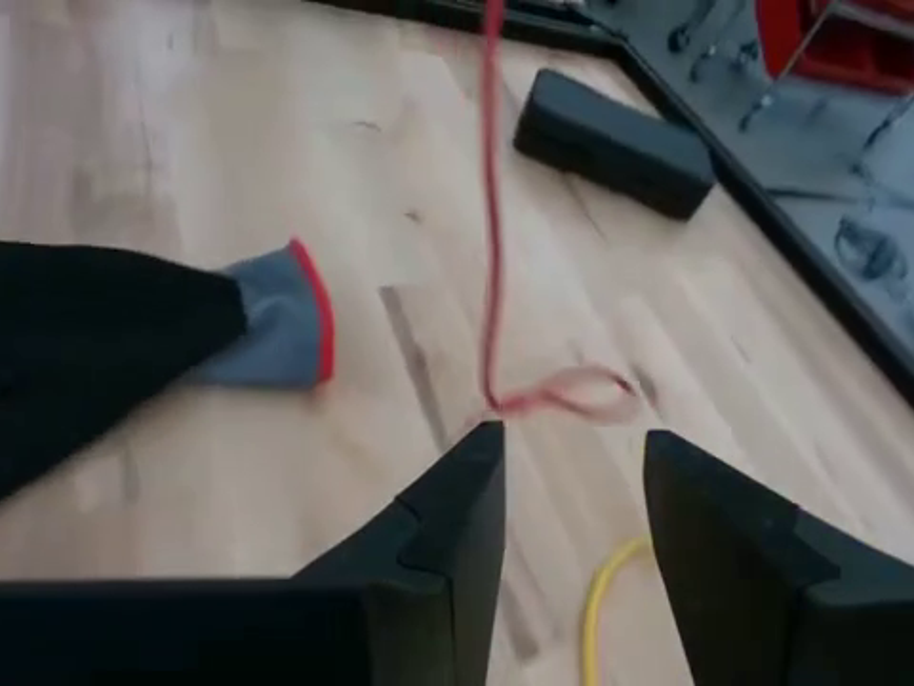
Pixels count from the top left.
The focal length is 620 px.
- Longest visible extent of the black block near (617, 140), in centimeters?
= 15.2
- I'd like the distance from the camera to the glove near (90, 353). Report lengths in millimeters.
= 234
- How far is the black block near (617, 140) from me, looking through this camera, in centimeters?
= 46.1
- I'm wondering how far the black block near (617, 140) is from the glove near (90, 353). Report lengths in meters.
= 0.365
